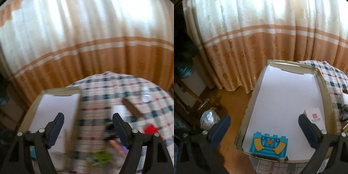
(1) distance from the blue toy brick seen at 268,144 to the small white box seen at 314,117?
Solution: About 11.5 centimetres
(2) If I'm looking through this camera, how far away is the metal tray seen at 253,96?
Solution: About 18.1 centimetres
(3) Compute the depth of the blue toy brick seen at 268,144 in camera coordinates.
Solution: About 11.3 centimetres
